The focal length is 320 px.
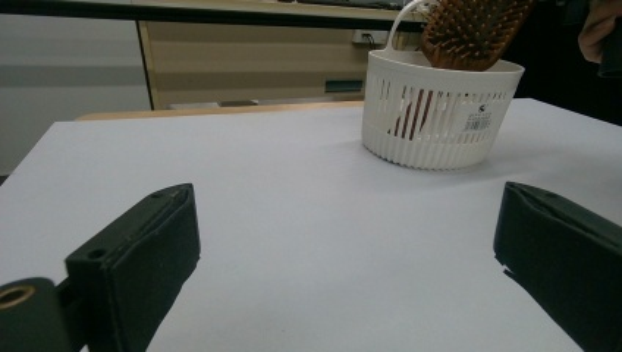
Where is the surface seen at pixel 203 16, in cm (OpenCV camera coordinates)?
(-33.6, -49.5, 98.3)

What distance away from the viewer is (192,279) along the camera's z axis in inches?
7.30

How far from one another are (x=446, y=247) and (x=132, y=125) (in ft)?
1.198

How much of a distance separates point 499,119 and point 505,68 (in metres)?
0.070

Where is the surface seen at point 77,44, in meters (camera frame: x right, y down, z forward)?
(-0.833, -0.468, 1.121)

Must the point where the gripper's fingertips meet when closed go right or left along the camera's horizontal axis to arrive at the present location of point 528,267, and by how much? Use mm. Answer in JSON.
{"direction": "right", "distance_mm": 45}

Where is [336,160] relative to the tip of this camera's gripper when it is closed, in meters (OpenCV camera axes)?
(0.017, -0.024, 0.223)

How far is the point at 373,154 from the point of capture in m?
0.355

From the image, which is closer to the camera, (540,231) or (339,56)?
(540,231)

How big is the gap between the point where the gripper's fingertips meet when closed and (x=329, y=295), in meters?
0.091

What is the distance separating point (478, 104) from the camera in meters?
0.291

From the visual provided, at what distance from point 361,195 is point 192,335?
6.72 inches

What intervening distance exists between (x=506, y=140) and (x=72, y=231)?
0.481 metres

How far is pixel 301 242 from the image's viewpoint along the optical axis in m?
0.220

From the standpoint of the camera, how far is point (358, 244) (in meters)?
0.222

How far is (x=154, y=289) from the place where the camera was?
2.76 inches

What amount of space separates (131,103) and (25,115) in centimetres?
34.6

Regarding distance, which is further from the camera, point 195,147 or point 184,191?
point 195,147

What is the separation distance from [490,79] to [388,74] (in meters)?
0.089

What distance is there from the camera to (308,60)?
150.9 centimetres

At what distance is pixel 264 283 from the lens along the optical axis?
18.6 centimetres

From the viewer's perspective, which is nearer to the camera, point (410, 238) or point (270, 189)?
point (410, 238)

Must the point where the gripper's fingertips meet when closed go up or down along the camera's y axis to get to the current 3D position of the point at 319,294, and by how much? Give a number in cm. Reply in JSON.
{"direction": "down", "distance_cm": 6.0}

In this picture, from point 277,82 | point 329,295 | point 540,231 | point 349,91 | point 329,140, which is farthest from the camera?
point 349,91

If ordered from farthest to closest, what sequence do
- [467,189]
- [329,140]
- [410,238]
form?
[329,140] → [467,189] → [410,238]

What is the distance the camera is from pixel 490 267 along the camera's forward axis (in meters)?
0.209

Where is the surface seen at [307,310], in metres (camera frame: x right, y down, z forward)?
(-0.002, 0.072, 0.172)
